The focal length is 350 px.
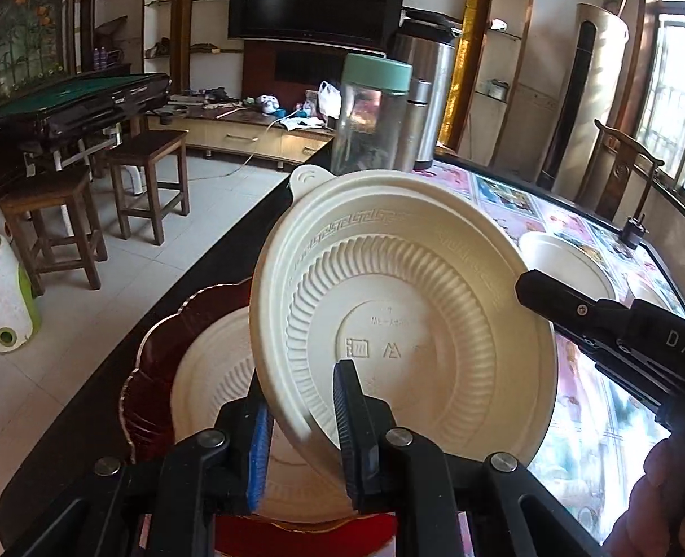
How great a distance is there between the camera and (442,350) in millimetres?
173

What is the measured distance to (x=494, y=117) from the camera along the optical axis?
206.7 cm

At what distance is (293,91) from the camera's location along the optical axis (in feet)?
7.721

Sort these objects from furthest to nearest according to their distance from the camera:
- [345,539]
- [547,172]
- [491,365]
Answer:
[547,172], [491,365], [345,539]

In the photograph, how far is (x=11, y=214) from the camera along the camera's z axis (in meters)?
0.879

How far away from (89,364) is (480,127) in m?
2.587

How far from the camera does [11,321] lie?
2.718ft

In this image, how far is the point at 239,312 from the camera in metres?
0.209

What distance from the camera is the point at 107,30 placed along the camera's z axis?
2.045 m

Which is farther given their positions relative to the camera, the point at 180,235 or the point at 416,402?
the point at 180,235

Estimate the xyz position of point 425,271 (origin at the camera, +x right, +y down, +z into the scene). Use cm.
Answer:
(4.3, -0.4, 17.7)

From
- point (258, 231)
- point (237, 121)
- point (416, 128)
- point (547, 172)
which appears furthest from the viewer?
point (237, 121)

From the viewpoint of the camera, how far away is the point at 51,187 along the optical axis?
966 millimetres

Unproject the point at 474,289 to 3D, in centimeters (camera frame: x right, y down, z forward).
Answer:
(7.0, 0.6, 17.5)

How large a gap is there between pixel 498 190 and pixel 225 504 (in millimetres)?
721

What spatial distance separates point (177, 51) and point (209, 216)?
1.724 m

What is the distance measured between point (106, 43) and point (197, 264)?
11.357 ft

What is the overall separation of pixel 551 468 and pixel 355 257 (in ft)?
0.774

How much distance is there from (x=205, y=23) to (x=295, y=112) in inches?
44.75

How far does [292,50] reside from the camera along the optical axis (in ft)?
7.026

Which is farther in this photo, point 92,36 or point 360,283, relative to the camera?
point 92,36

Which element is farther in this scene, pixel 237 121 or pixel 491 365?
pixel 237 121

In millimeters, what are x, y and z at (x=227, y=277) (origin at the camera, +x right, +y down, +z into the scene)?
(-109, -1, 318)
